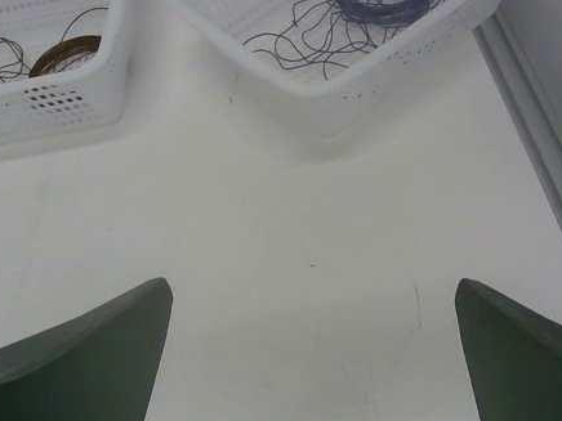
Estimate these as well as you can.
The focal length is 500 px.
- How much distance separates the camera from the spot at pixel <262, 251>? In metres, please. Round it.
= 0.47
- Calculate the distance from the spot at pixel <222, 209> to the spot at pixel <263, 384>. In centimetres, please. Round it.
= 18
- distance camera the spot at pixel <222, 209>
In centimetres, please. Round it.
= 50
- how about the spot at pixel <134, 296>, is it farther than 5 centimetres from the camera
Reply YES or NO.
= YES
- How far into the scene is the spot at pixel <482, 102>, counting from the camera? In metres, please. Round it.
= 0.52
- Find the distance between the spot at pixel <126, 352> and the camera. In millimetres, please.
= 118
